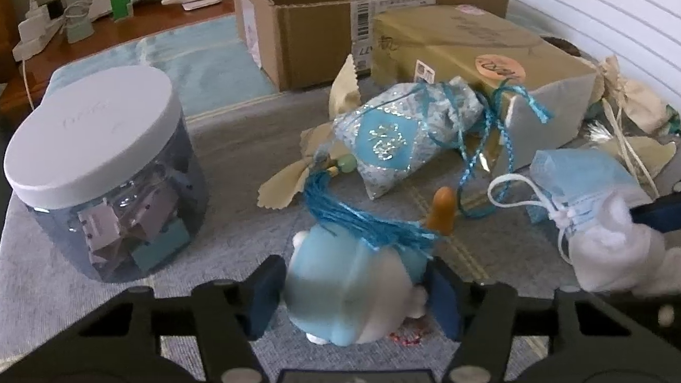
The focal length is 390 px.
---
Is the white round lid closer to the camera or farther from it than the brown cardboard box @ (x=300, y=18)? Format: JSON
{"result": "closer"}
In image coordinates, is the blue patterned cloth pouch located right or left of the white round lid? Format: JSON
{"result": "right"}
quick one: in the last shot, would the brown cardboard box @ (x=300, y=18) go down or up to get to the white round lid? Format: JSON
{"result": "down"}
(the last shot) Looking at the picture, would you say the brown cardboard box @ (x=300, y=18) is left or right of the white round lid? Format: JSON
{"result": "right"}
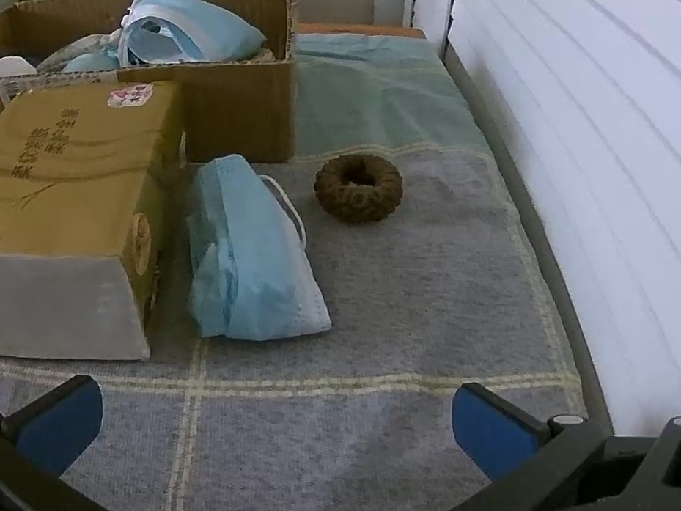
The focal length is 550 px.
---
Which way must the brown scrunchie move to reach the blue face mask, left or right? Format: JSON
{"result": "left"}
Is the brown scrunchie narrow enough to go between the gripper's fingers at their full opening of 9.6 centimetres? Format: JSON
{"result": true}
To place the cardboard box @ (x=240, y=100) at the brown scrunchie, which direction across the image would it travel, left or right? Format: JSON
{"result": "right"}
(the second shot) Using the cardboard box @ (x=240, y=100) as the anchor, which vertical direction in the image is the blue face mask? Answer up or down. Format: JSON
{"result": "down"}
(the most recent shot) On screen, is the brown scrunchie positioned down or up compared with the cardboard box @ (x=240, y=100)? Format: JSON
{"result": "down"}
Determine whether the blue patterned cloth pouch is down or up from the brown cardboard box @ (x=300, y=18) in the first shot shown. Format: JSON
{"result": "down"}
